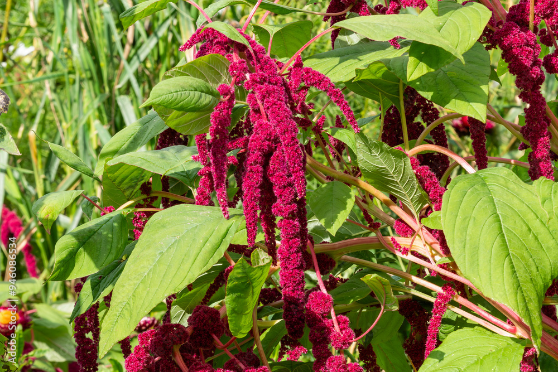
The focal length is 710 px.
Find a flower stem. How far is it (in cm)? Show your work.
Location: (403, 116)
Endpoints: (399, 80), (407, 151)
Size in pixels = √((407 − 399)² + (151 − 80)²) = 71 px
Real size ≈ 8.8 cm
Distance from the camera = focal length × real size ÷ size in pixels = 710 × 8.8 ÷ 71 = 88.0 cm
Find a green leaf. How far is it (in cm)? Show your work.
Location: (166, 263)
Endpoints: (100, 356), (218, 208)
Size in pixels = √((218 − 100)² + (356 − 208)²) = 189 px
Real size ≈ 19.2 cm
Distance from the camera = focal length × real size ÷ size in pixels = 710 × 19.2 ÷ 189 = 72.1 cm
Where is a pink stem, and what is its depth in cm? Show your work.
Location: (322, 284)
Endpoints: (308, 240), (338, 333)
Size in pixels = √((338 − 308)² + (333 − 240)²) = 98 px
Real size ≈ 10.6 cm
Distance from the camera = focal length × real size ÷ size in pixels = 710 × 10.6 ÷ 98 = 76.8 cm
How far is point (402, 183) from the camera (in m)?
0.810
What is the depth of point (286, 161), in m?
0.692
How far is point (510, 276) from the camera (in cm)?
66.3
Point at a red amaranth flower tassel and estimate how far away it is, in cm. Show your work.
Location: (437, 317)
Endpoints: (425, 358), (448, 283)
Size in pixels = √((448 − 425)² + (358 − 283)²) = 78 px
Real size ≈ 8.8 cm
Distance from the camera = focal length × real size ÷ size in pixels = 710 × 8.8 ÷ 78 = 80.1 cm
